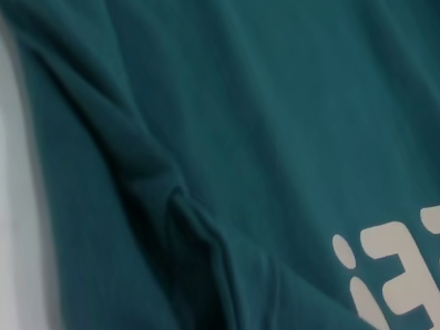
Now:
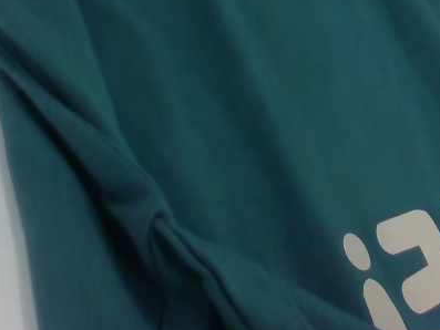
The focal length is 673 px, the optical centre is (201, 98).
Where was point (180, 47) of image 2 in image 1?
[191, 51]
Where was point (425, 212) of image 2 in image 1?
[402, 224]
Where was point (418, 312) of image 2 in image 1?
[396, 313]
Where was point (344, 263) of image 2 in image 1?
[333, 259]
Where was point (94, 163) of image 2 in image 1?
[118, 140]
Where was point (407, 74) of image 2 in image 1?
[388, 101]
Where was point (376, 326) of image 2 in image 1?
[361, 317]
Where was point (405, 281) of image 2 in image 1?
[385, 284]
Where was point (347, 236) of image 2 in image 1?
[335, 237]
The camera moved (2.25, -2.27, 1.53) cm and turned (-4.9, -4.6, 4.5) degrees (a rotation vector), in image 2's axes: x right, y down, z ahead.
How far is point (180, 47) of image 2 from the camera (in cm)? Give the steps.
In image 1: (191, 51)
Lens distortion: small
Corrected for the turn = (191, 51) rotated by (4.9, 4.6, -4.5) degrees = (239, -9)
Shift in x = 239 − 180 = 59 px
Pixels from centre = 239 − 201 = 38 px
Depth = (focal length × move right − pixels from centre × move ahead) ÷ shift = (673 × 2.25 − 38 × 1.53) ÷ 59 = (1514.25 − 58.14) ÷ 59 = 1456.11 ÷ 59 = 24.7 cm
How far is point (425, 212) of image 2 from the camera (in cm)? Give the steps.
In image 1: (402, 224)
Lens distortion: small
Corrected for the turn = (402, 224) rotated by (4.9, 4.6, -4.5) degrees = (467, 149)
Shift in y = 149 − 212 = -63 px
Pixels from centre = 149 − 98 = 51 px
Depth = (focal length × move down − pixels from centre × move ahead) ÷ shift = (673 × (-2.27) − 51 × 1.53) ÷ (-63) = (-1527.71 − 78.03) ÷ (-63) = -1605.74 ÷ (-63) = 25.5 cm
